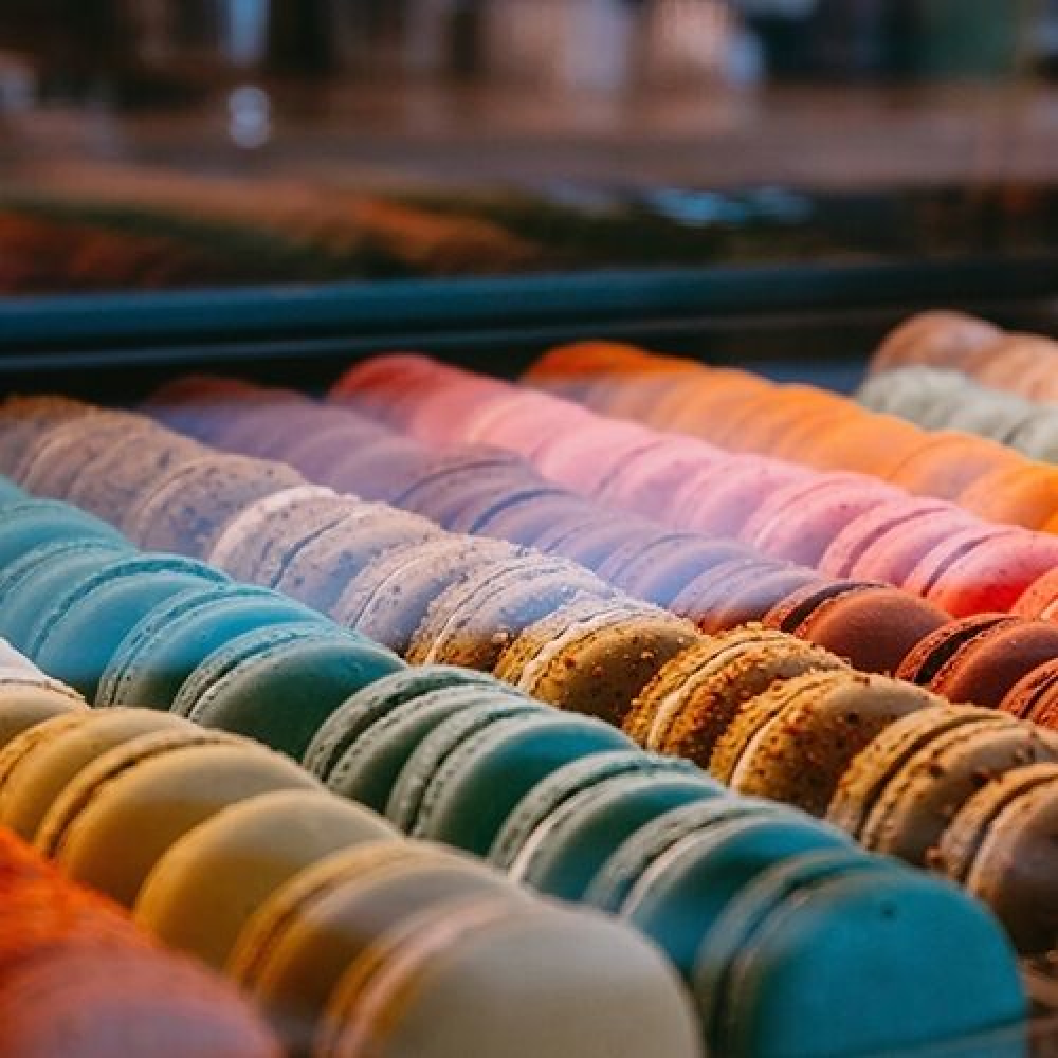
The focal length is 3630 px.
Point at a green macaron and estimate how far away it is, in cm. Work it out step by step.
Position in the image: (189, 640)
Endpoints: (96, 695), (278, 593)
Size in pixels = √((278 − 96)² + (695 − 593)²) = 209 px
Actual size ≈ 3.8 cm
Depth = focal length × actual size / size in pixels = 3630 × 3.8 / 209 = 66.0 cm
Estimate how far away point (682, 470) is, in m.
0.807
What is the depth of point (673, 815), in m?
0.567
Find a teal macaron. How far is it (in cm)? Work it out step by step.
Position in the image: (282, 682)
Endpoints: (174, 709), (394, 654)
Size in pixels = √((394 − 174)² + (709 − 654)²) = 227 px
Actual size ≈ 3.9 cm
Depth = focal length × actual size / size in pixels = 3630 × 3.9 / 227 = 62.4 cm
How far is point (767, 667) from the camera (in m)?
0.640
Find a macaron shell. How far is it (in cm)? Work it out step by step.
Position in the image: (153, 805)
Endpoints: (41, 847), (278, 754)
Size in pixels = √((278 − 41)² + (847 − 754)²) = 255 px
Actual size ≈ 4.0 cm
Depth = focal length × actual size / size in pixels = 3630 × 4.0 / 255 = 56.9 cm
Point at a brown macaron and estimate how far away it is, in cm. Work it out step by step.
Position in the image: (809, 733)
Endpoints: (718, 777), (913, 684)
Size in pixels = √((913 − 718)² + (777 − 684)²) = 216 px
Actual size ≈ 3.7 cm
Depth = focal length × actual size / size in pixels = 3630 × 3.7 / 216 = 62.2 cm
